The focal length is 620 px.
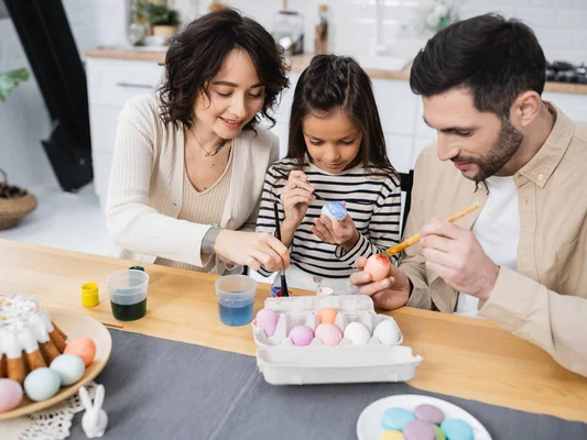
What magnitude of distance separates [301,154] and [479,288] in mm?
763

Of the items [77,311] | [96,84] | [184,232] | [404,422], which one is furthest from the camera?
[96,84]

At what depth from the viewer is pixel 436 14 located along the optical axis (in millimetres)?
3629

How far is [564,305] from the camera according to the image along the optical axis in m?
1.19

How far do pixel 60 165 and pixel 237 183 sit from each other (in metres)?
2.70

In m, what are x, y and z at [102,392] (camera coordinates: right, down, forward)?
(-0.32, 0.29, 1.04)

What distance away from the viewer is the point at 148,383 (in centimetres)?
113

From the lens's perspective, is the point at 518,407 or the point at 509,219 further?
the point at 509,219

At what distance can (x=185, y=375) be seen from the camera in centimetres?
115

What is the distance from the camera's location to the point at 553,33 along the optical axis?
362 centimetres

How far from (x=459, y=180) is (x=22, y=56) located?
3.36 metres

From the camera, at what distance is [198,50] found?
163 centimetres

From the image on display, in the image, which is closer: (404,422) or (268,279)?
(404,422)

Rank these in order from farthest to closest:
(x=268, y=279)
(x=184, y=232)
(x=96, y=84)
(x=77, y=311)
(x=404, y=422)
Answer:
1. (x=96, y=84)
2. (x=268, y=279)
3. (x=184, y=232)
4. (x=77, y=311)
5. (x=404, y=422)

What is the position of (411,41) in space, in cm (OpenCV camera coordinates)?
(73, -110, 384)

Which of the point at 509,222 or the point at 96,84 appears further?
the point at 96,84

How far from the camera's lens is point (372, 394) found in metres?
1.13

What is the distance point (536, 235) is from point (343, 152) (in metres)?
0.53

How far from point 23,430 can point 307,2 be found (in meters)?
3.42

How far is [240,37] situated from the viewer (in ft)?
5.35

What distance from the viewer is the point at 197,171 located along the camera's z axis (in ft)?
6.12

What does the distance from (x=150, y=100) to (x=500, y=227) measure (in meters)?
1.04

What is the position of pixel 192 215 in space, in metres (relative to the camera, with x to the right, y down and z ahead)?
(-0.31, -0.02, 1.88)
